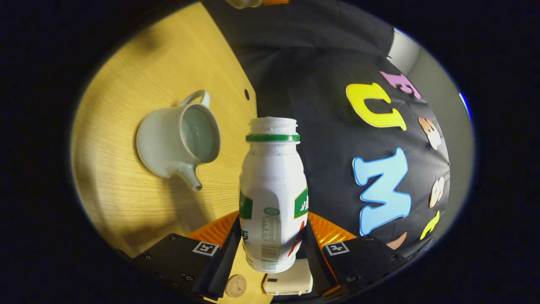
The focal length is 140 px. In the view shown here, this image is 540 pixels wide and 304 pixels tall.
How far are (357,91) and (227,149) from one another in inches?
25.70

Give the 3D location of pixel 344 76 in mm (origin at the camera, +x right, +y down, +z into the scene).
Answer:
(386, -472, 509)

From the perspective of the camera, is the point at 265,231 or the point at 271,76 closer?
the point at 265,231

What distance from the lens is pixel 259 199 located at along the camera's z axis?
7.4cm

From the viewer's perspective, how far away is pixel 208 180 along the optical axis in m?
0.218

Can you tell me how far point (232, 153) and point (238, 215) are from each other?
233 mm

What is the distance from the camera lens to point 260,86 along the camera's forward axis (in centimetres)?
58.7

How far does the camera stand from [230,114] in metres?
0.363

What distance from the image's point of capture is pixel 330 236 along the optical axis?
2.95 inches

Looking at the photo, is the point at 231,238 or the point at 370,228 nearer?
the point at 231,238

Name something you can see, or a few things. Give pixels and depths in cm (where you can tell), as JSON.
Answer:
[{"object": "white water bottle", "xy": [272, 190]}, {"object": "pale open teapot", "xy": [177, 139], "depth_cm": 6.9}, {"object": "white box", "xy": [287, 280]}]

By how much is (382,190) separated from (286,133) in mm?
514

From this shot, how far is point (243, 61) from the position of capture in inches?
20.13

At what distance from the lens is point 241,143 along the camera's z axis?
1.308ft

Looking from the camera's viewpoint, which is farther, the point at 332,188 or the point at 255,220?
the point at 332,188

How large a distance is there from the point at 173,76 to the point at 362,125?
0.622m

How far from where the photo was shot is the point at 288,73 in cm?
55.4

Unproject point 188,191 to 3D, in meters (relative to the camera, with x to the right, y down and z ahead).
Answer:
(-0.121, 0.060, 0.164)
